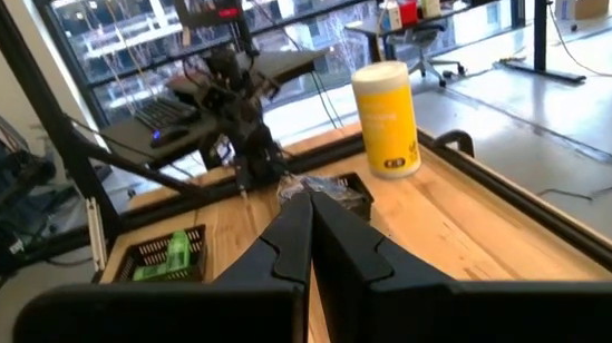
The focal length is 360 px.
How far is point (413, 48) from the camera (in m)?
3.508
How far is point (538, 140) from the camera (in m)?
2.162
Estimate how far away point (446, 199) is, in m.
0.629
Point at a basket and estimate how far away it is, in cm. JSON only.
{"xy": [145, 254], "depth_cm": 67.9}
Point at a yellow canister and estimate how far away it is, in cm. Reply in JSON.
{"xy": [380, 80], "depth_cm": 64.6}
